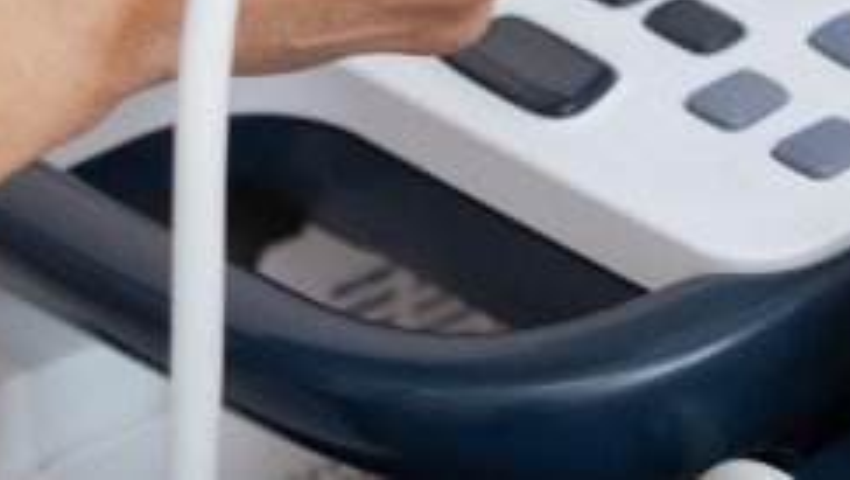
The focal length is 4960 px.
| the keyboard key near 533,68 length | 3.4 cm |
